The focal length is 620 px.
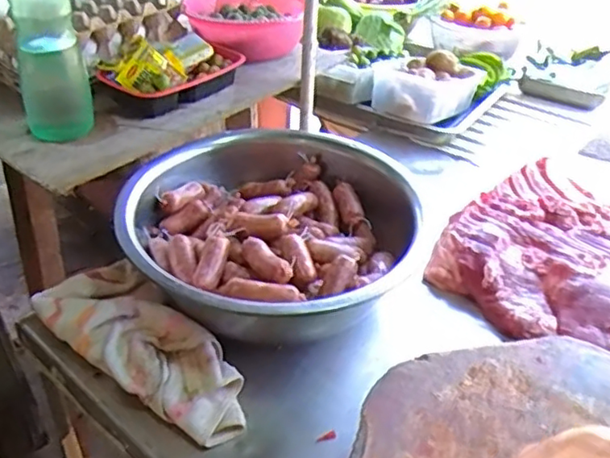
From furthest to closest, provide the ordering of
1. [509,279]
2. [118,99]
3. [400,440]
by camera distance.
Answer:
[118,99] → [509,279] → [400,440]

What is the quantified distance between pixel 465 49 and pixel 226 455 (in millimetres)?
1113

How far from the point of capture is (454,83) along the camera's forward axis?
1.19 meters

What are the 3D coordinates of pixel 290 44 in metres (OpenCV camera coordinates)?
(-0.025, -0.312, 1.051)

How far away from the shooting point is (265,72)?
100.3cm

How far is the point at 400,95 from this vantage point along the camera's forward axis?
3.773 ft

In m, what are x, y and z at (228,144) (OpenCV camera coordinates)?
(-0.108, -0.119, 0.867)

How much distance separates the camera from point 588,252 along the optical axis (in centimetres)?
81.5

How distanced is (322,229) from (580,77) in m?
0.81

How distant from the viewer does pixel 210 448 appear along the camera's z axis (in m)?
0.62

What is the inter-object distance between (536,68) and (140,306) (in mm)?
1032

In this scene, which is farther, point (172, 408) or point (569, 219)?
point (569, 219)

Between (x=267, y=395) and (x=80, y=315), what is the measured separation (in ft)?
0.76

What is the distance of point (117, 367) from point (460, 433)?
358 mm

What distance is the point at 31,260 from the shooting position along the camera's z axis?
3.183 feet

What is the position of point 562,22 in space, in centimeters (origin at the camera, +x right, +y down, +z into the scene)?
(89.5, -71.9, 221.0)

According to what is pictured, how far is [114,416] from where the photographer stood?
0.65 metres

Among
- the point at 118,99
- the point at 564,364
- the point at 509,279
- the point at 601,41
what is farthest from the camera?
the point at 601,41

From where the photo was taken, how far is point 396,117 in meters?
1.17

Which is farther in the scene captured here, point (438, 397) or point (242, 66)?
point (242, 66)

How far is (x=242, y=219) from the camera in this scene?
0.76 metres

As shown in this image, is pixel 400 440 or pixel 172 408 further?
pixel 172 408

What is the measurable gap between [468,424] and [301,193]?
40.2 cm
